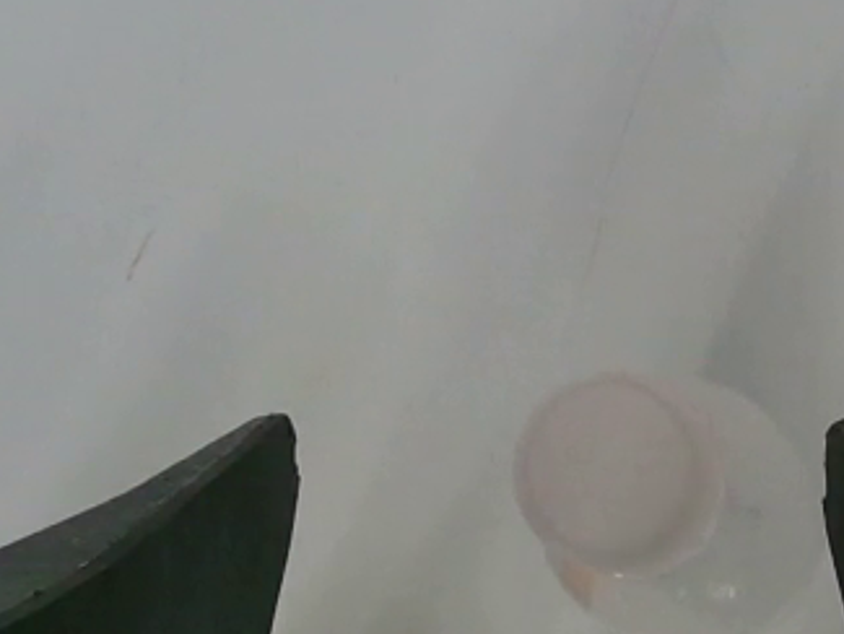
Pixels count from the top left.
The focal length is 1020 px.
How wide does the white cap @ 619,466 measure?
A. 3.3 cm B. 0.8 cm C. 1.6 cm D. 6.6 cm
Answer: A.
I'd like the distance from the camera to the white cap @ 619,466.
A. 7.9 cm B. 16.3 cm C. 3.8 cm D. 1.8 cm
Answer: B.
